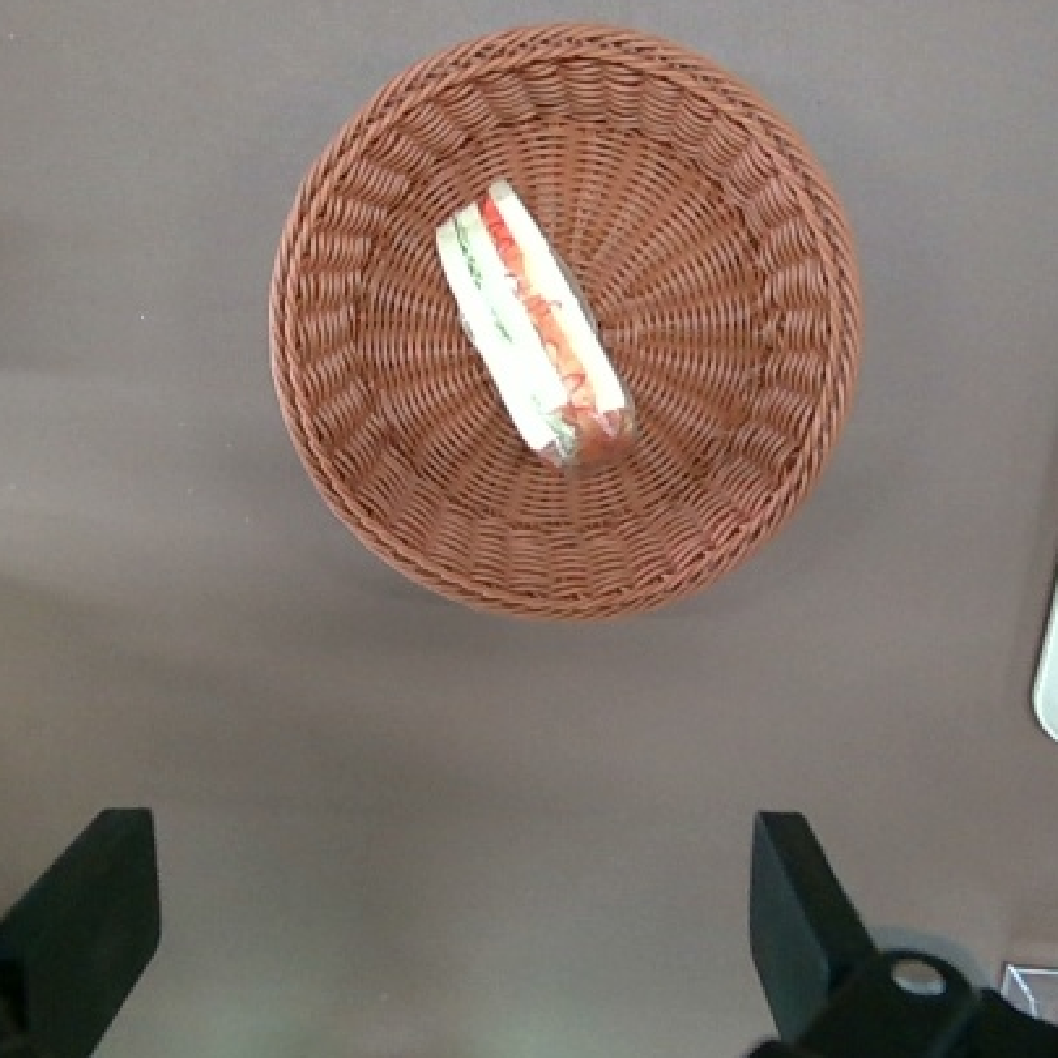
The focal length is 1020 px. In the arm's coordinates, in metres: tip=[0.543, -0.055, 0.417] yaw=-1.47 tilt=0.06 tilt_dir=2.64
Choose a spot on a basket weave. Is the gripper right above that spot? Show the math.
Basket weave: at (690, 212)
Going straight down, the gripper lands at: (536, 436)
Offset right in the image ≈ 0.082 m
Offset up in the image ≈ 0.119 m
Image right, in the arm's axes = (cos(yaw), sin(yaw)) = (cos(-1.47), sin(-1.47)) = (0.101, -0.995)
Image up, in the arm's axes = (-sin(yaw), cos(yaw)) = (0.995, 0.101)
Move = offset right × image right + offset up × image up = 0.082 × (0.101, -0.995) + 0.119 × (0.995, 0.101) = (0.127, -0.070) m
Goal = tip + move = (0.543, -0.055) + (0.127, -0.070) = (0.670, -0.125) m
Distance to move = √(0.127² + (-0.070)²) = 0.145 m
Lined up (within 0.02 m)? 0.145 ≥ 0.02, so no
